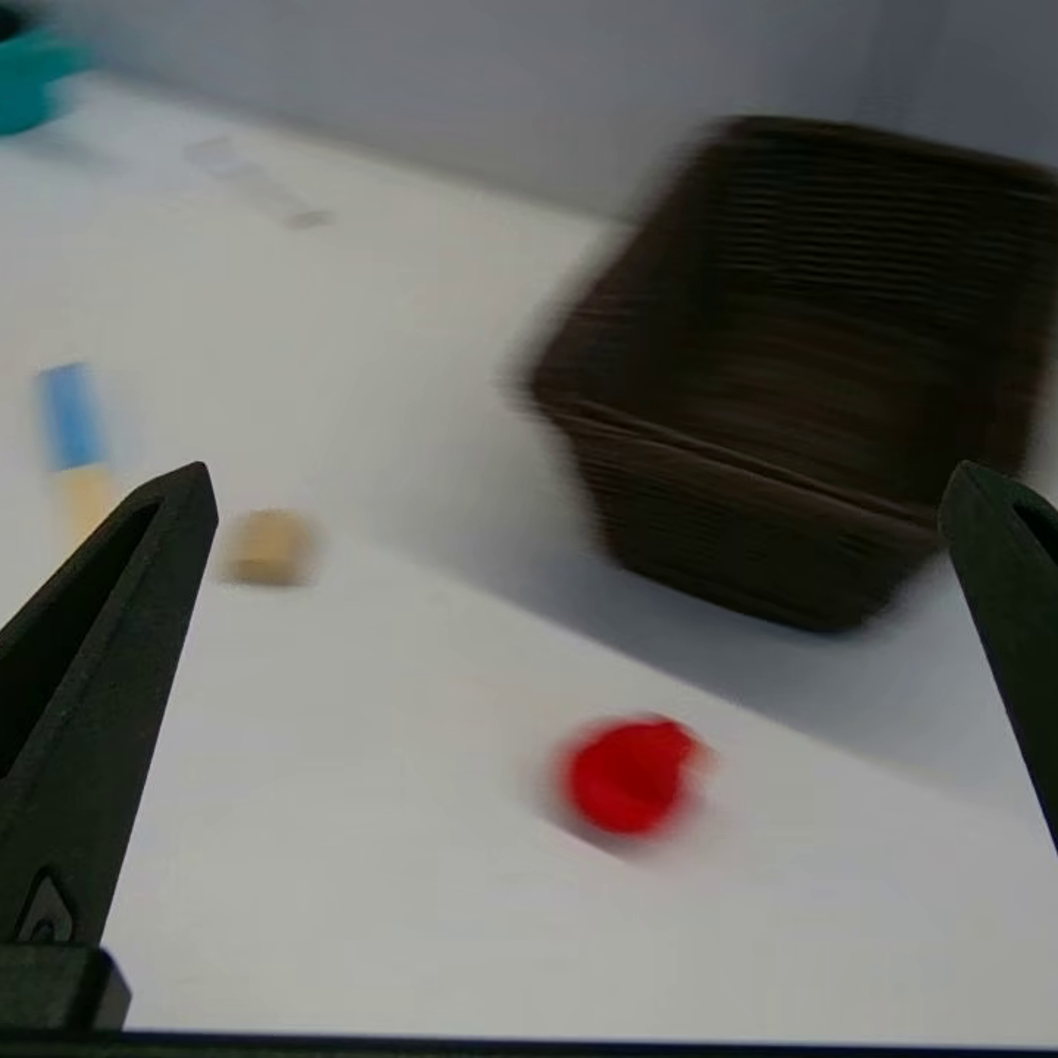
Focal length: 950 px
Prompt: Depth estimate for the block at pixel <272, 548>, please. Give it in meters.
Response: Somewhere near 0.422 m.

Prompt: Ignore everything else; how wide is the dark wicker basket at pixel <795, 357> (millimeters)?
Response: Approximately 180 mm.

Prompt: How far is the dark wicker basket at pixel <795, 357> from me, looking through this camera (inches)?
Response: Roughly 20.8 in from the viewpoint.

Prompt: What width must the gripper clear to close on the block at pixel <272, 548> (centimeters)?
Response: Maybe 3.6 cm.

